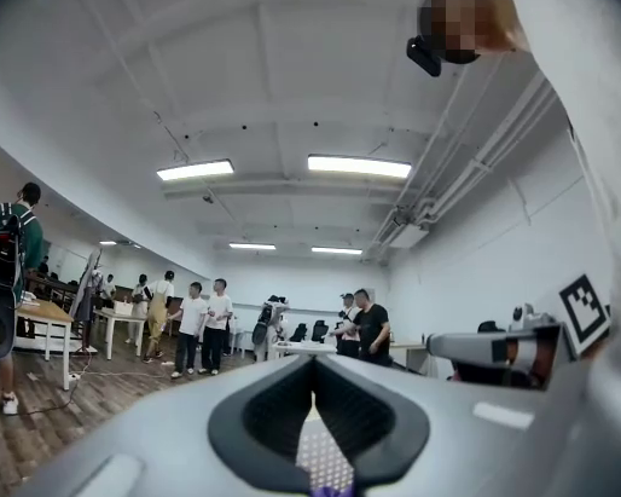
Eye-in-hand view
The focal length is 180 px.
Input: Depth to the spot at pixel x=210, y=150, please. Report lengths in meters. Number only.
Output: 2.645
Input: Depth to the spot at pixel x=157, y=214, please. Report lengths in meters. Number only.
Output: 3.184
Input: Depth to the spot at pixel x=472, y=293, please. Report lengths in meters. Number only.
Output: 2.077
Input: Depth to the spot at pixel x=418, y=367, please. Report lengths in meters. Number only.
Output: 2.905
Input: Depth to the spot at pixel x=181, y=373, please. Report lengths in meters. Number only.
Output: 2.124
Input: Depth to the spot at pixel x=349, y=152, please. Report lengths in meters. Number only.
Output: 2.693
